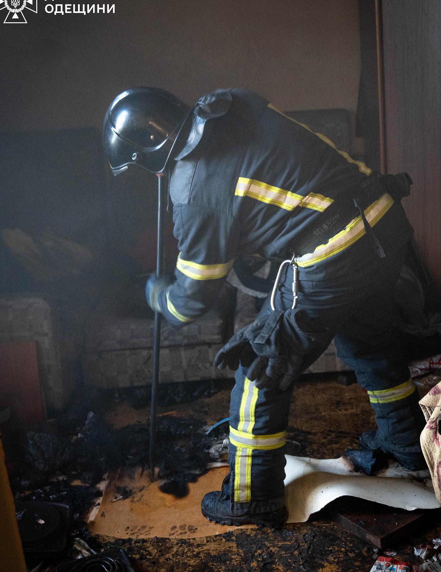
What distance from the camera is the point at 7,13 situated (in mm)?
4117

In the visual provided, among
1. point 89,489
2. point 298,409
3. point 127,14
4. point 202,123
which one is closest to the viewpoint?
point 202,123

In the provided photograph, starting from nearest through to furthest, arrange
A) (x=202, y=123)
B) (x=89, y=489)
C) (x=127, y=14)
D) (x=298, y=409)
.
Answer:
(x=202, y=123)
(x=89, y=489)
(x=298, y=409)
(x=127, y=14)

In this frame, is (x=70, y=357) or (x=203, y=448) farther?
(x=70, y=357)

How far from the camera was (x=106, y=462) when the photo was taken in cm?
262

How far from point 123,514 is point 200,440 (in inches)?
24.9

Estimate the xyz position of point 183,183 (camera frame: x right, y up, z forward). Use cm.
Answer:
(-13, 37, 184)

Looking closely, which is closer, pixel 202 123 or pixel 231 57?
pixel 202 123

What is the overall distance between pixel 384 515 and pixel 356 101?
3.48m

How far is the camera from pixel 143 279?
3.85 meters

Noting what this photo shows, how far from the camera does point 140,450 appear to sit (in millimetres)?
2703

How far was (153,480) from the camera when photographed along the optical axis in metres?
2.45

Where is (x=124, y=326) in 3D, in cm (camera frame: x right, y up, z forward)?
(-61, -25, 328)

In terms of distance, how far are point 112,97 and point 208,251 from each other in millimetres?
2992

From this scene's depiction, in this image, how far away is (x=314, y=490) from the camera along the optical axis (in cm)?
211

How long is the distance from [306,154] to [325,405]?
1750 mm

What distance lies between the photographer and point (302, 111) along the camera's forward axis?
427 cm

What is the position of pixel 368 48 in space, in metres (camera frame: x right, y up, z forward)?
(1.20, 1.93, 4.13)

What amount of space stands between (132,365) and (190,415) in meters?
0.50

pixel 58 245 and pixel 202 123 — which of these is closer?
pixel 202 123

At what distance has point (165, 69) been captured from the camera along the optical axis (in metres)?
4.29

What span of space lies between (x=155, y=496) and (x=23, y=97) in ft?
11.2

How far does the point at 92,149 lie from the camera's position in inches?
167
